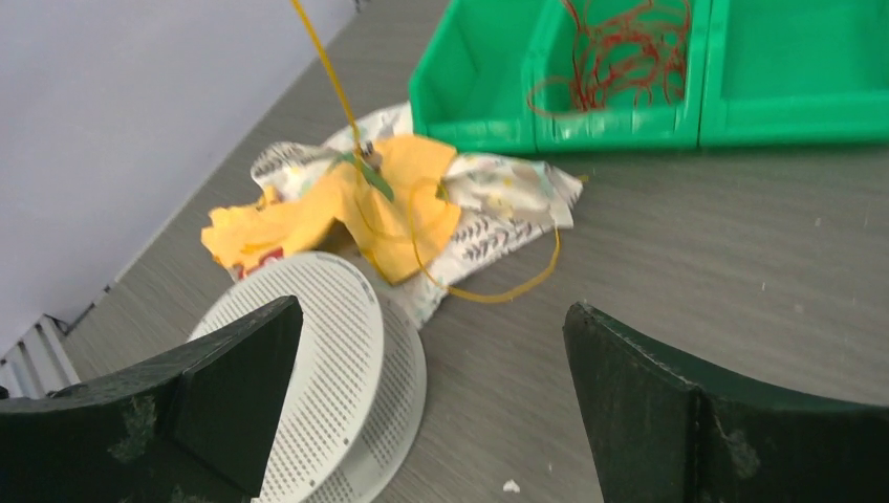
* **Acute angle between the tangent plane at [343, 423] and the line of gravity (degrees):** 89 degrees
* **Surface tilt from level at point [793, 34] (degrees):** 3 degrees
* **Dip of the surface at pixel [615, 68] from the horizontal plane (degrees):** 5 degrees
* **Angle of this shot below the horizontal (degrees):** 49 degrees
